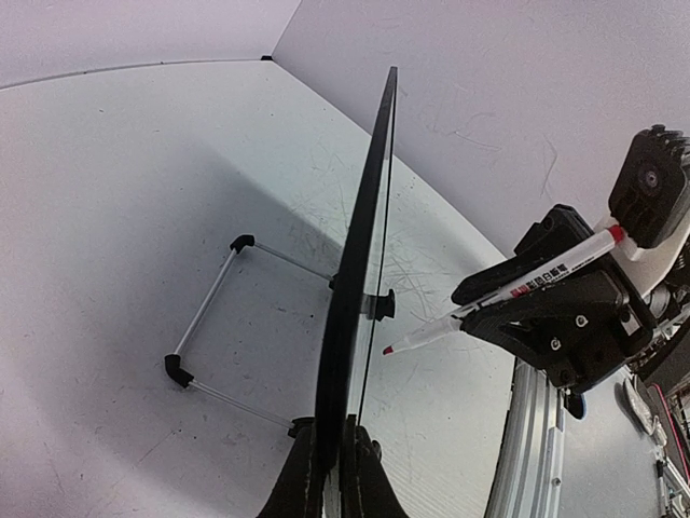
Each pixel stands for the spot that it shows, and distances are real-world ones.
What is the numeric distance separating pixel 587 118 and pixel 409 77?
1.129 feet

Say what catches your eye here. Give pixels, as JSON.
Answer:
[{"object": "wire stand", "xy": [206, 303]}]

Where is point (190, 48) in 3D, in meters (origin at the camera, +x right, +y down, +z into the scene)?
(-0.261, -0.366, 0.554)

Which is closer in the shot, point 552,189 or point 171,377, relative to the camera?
point 171,377

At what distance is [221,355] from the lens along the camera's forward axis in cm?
26.4

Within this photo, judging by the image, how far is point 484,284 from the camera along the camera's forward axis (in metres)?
0.17

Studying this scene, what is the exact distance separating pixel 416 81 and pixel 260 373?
0.60 metres

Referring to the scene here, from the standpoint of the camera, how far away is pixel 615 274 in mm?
156

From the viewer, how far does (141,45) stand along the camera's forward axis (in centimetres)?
46.6

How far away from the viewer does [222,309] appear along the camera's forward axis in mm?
292

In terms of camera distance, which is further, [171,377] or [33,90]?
[33,90]

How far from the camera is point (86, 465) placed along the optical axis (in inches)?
6.30

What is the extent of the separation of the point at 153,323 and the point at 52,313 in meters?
0.08

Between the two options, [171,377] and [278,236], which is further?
[278,236]

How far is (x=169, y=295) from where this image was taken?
0.27m

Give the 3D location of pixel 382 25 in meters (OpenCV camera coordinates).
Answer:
(0.091, -0.446, 0.626)

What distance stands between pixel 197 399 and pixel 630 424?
31.21 inches

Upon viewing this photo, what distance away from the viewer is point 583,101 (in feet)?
1.67
